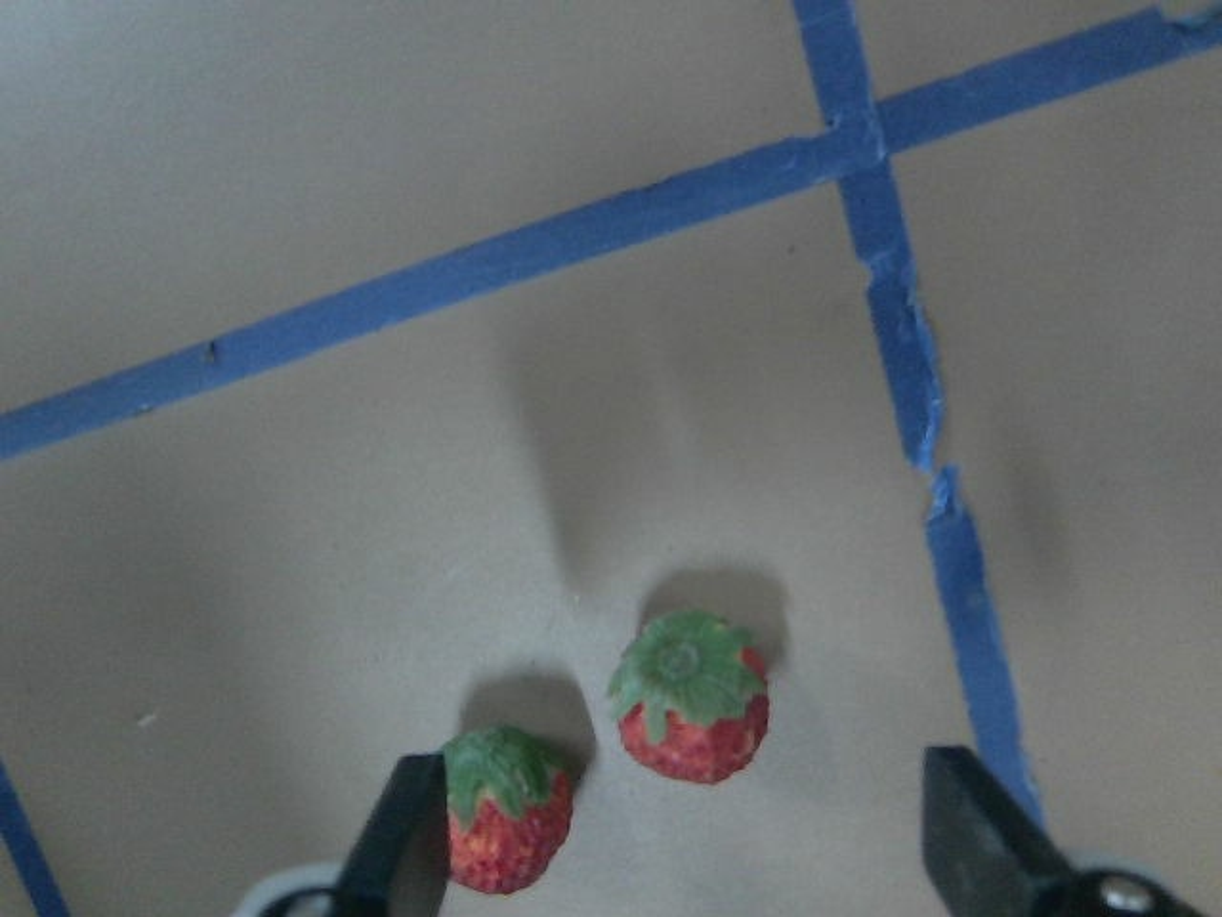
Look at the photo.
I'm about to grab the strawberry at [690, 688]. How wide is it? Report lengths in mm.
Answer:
31
